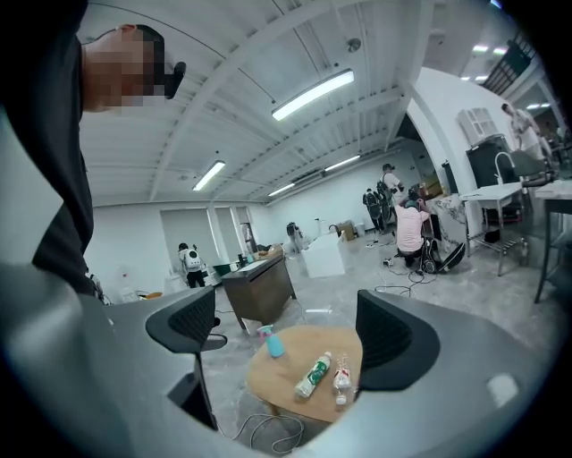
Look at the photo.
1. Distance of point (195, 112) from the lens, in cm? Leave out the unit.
113.5
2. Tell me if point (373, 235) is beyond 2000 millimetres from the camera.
yes
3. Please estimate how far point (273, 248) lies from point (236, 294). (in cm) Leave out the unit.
308.6
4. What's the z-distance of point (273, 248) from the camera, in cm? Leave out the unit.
443.6
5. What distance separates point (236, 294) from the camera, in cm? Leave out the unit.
135.7
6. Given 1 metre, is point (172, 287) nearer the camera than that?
no
